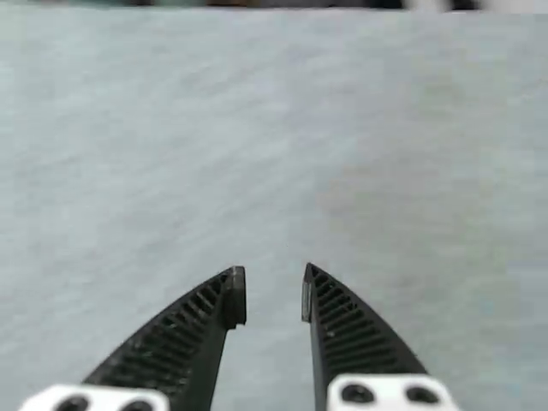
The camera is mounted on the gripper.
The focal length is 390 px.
### Compare the depth of the spot at (x=170, y=311) and the spot at (x=366, y=137); which is closer to the camera?
The spot at (x=170, y=311)

### Depth estimate for the spot at (x=421, y=44), please.
285 millimetres

### Which one is closer up, the spot at (x=20, y=336) or the spot at (x=360, y=371)?
The spot at (x=360, y=371)

### How far from the camera would you say the spot at (x=255, y=179) is?
259 millimetres

### Distance of the spot at (x=360, y=371) relative to the spot at (x=170, y=311)?
49 millimetres

### How far away from the viewer does the spot at (x=154, y=81) sit?
268 millimetres

